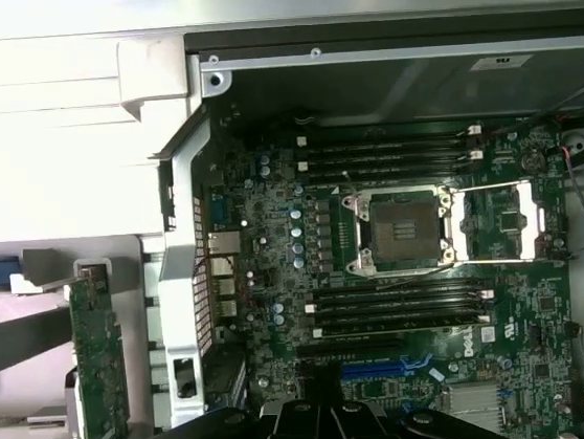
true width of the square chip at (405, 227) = 2.3 inches
